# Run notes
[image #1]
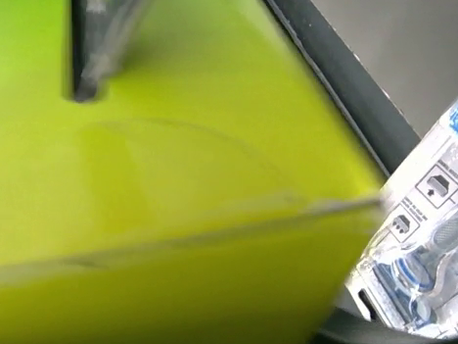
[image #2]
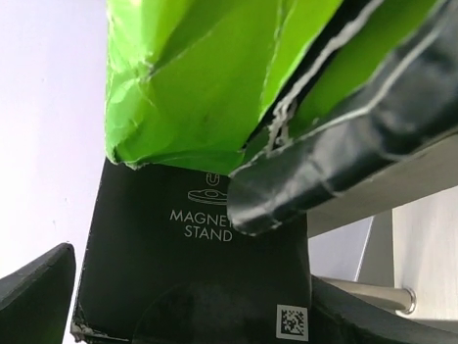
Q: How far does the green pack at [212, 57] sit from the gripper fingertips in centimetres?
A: 10.8
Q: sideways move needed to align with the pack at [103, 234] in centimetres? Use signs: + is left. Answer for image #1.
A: 0.5
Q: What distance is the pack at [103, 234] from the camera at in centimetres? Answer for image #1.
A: 4.6
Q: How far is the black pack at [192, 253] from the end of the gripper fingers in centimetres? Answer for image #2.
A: 5.3
